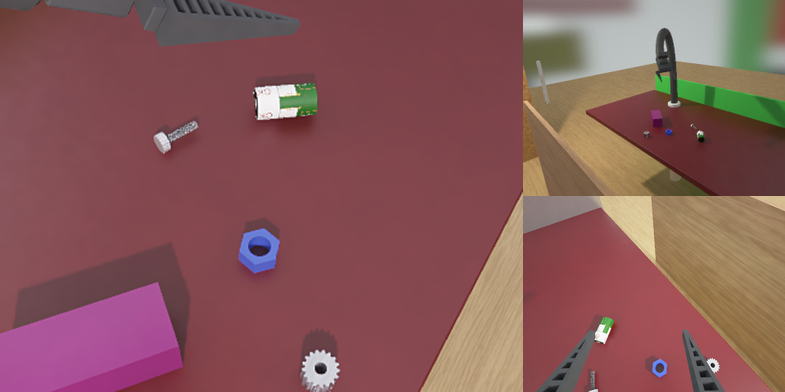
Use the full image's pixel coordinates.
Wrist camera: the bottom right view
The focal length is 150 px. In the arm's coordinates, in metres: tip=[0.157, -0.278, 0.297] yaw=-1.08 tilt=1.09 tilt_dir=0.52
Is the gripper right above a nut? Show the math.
Nut: at (655, 365)
Going straight down, the gripper lands at: (656, 371)
Offset right in the image ≈ -0.003 m
Offset up in the image ≈ 0.009 m
Image right, in the arm's axes = (cos(yaw), sin(yaw)) = (cos(-1.08), sin(-1.08)) = (0.471, -0.882)
Image up, in the arm's axes = (-sin(yaw), cos(yaw)) = (0.882, 0.471)
Move = offset right * image right + offset up * image up = -0.003 * (0.471, -0.882) + 0.009 * (0.882, 0.471) = (0.007, 0.007) m
Goal = tip + move = (0.157, -0.278) + (0.007, 0.007) = (0.164, -0.271) m
Distance to move = sqrt(0.007^2 + 0.007^2) = 0.010 m
Lined up (within 0.02 m)? 0.010 < 0.02, so yes
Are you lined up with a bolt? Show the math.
Bolt: at (593, 385)
Going straight down, the gripper lands at: (656, 371)
Offset right in the image ≈ -0.140 m
Offset up in the image ≈ -0.026 m
Image right, in the arm's axes = (cos(yaw), sin(yaw)) = (cos(-1.08), sin(-1.08)) = (0.471, -0.882)
Image up, in the arm's axes = (-sin(yaw), cos(yaw)) = (0.882, 0.471)
Move = offset right * image right + offset up * image up = -0.140 * (0.471, -0.882) + (-0.026) * (0.882, 0.471) = (-0.089, 0.111) m
Goal = tip + move = (0.157, -0.278) + (-0.089, 0.111) = (0.068, -0.167) m
Distance to move = sqrt((-0.089)^2 + 0.111^2) = 0.142 m
Lined up (within 0.02 m)? 0.142 >= 0.02, so no
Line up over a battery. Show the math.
Battery: at (603, 330)
Going straight down, the gripper lands at: (656, 371)
Offset right in the image ≈ -0.132 m
Offset up in the image ≈ 0.090 m
Image right, in the arm's axes = (cos(yaw), sin(yaw)) = (cos(-1.08), sin(-1.08)) = (0.471, -0.882)
Image up, in the arm's axes = (-sin(yaw), cos(yaw)) = (0.882, 0.471)
Move = offset right * image right + offset up * image up = -0.132 * (0.471, -0.882) + 0.090 * (0.882, 0.471) = (0.017, 0.159) m
Goal = tip + move = (0.157, -0.278) + (0.017, 0.159) = (0.174, -0.119) m
Distance to move = sqrt(0.017^2 + 0.159^2) = 0.160 m
Lined up before moving (within 0.02 m)? 0.160 >= 0.02, so no
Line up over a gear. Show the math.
Gear: at (713, 365)
Going straight down, the gripper lands at: (656, 371)
Offset right in the image ≈ 0.131 m
Offset up in the image ≈ 0.008 m
Image right, in the arm's axes = (cos(yaw), sin(yaw)) = (cos(-1.08), sin(-1.08)) = (0.471, -0.882)
Image up, in the arm's axes = (-sin(yaw), cos(yaw)) = (0.882, 0.471)
Move = offset right * image right + offset up * image up = 0.131 * (0.471, -0.882) + 0.008 * (0.882, 0.471) = (0.069, -0.112) m
Goal = tip + move = (0.157, -0.278) + (0.069, -0.112) = (0.226, -0.390) m
Distance to move = sqrt(0.069^2 + (-0.112)^2) = 0.132 m
Lined up before moving (within 0.02 m)? 0.132 >= 0.02, so no
